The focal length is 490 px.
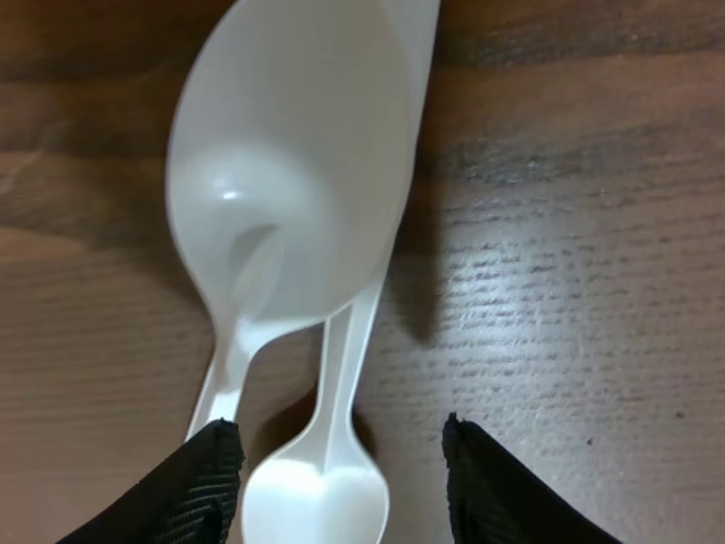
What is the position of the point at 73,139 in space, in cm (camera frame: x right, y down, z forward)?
(-4.9, -2.2, 7.9)

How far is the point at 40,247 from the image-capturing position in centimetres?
9.1

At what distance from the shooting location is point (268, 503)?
0.401 feet

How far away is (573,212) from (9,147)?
0.098m

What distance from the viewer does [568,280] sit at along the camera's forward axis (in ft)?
0.312

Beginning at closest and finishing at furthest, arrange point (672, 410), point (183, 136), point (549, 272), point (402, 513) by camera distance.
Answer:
point (183, 136), point (549, 272), point (672, 410), point (402, 513)

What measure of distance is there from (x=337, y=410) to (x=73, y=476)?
0.282 feet

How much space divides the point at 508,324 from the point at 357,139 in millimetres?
51

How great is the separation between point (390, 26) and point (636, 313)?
0.073 metres

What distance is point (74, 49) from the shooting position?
71 millimetres

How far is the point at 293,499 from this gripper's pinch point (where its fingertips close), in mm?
37

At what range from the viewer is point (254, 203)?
79mm

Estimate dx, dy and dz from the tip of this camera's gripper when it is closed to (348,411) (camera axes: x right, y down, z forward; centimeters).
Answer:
(0.3, -0.2, 1.5)

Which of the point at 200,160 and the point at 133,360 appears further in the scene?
the point at 133,360

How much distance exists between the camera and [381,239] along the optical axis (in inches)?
3.24

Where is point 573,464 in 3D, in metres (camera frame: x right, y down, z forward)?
(0.053, 0.049, 0.127)

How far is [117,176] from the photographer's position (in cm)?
8.3

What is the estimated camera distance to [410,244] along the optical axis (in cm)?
9.0

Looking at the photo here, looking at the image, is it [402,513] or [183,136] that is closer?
[183,136]

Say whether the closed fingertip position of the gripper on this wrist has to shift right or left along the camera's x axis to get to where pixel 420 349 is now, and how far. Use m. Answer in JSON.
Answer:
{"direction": "right", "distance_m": 0.019}

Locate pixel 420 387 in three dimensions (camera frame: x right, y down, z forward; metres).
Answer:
(0.013, 0.026, 0.112)

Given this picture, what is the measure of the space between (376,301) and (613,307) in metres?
0.047

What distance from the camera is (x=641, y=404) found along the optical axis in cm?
11.4

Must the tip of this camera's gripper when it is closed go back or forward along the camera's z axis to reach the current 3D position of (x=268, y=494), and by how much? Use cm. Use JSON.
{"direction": "forward", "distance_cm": 2.6}

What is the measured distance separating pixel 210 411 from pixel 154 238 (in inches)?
1.76

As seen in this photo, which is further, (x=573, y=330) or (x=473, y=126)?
(x=573, y=330)

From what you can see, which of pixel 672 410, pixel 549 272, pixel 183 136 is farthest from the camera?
pixel 672 410
